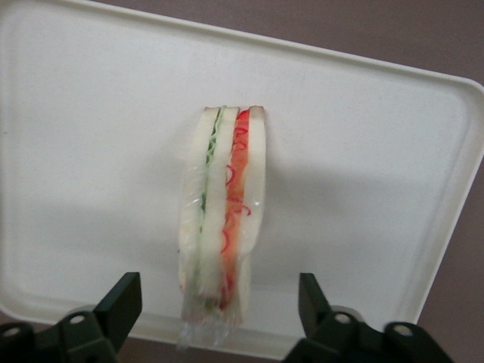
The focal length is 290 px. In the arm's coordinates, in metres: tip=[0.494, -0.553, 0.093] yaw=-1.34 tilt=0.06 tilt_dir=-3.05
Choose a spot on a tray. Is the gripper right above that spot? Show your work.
Tray: at (375, 141)
Where the gripper would land: (224, 263)
Gap right in the picture ≈ 0.117 m
Gap up in the picture ≈ 0.068 m
Picture right, in the arm's axes = (cos(yaw), sin(yaw)) = (cos(-1.34), sin(-1.34)) = (0.229, -0.973)
Picture up, in the arm's axes = (-sin(yaw), cos(yaw)) = (0.973, 0.229)
Move = gap right · picture right + gap up · picture up = 0.117 · (0.229, -0.973) + 0.068 · (0.973, 0.229) = (0.093, -0.098) m
Target = tip + move = (0.494, -0.553) + (0.093, -0.098) = (0.587, -0.651) m
Distance to move = √(0.093² + (-0.098)²) = 0.135 m
Lined up (within 0.02 m)? 0.135 ≥ 0.02, so no
